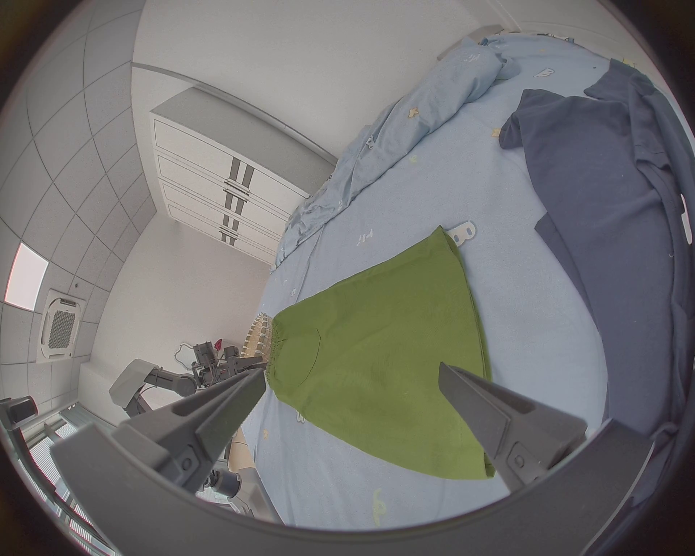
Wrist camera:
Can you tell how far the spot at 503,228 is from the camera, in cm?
about 17.1 centimetres
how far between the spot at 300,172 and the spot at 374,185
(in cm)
about 109.1 centimetres
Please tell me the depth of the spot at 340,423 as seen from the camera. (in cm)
about 21.0 centimetres
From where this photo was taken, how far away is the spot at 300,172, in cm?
about 133.9 centimetres
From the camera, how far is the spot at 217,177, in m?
about 1.268 metres
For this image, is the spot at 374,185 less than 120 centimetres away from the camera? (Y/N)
Y
